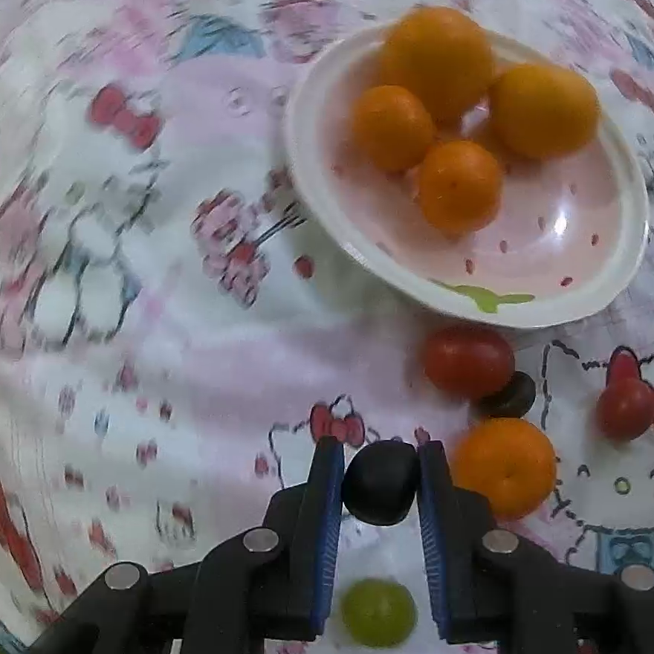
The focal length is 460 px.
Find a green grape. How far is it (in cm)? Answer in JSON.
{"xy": [379, 612], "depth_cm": 15.4}
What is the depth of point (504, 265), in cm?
22.1
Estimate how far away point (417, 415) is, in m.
0.199
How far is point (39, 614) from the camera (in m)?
0.141
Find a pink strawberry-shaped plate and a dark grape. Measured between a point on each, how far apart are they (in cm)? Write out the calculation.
Pink strawberry-shaped plate: pixel (613, 263), depth: about 21.0 cm
Dark grape: pixel (381, 484), depth: about 10.4 cm
Gap across the image: about 14.0 cm
Depth gap = 21.0 - 10.4 = 10.6 cm
Total distance = sqrt(gap across the image^2 + depth gap^2) = sqrt(14.0^2 + 10.6^2) = 17.6 cm
